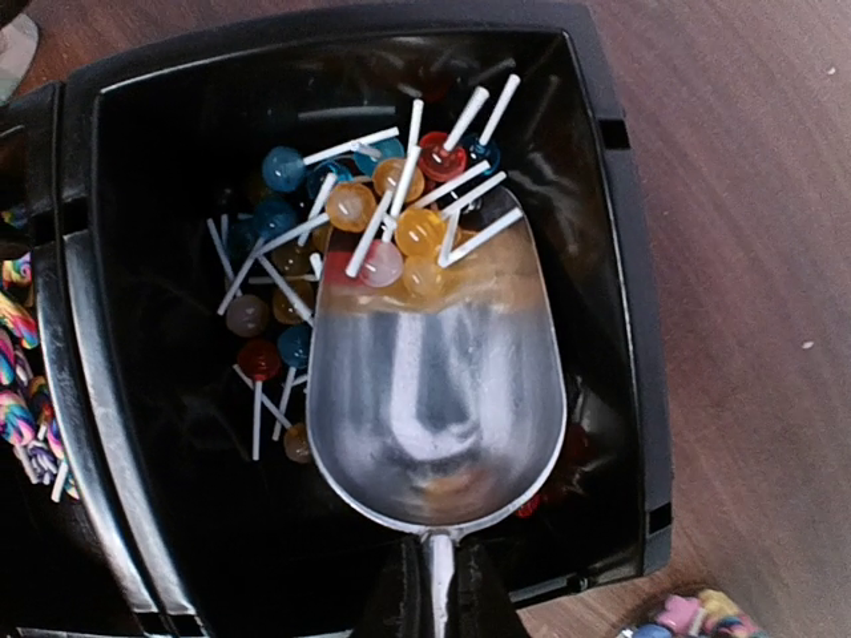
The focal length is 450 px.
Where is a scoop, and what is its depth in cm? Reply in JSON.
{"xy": [439, 404], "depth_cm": 11.3}
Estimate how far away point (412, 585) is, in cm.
7.1
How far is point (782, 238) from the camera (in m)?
0.175
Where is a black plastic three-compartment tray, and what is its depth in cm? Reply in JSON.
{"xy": [134, 351], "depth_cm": 8.1}
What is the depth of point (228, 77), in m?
0.083
